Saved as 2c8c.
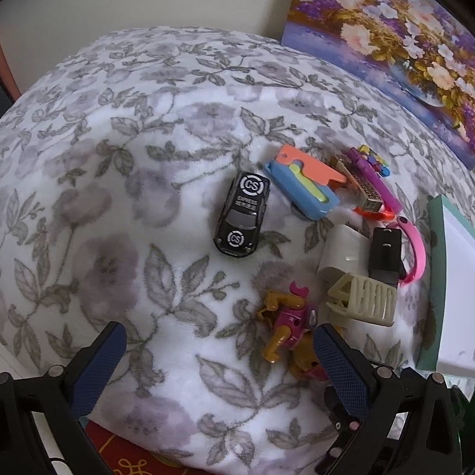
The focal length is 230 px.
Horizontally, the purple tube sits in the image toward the right.
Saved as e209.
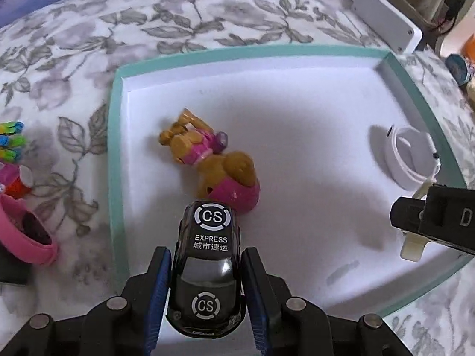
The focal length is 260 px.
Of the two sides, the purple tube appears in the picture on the left.
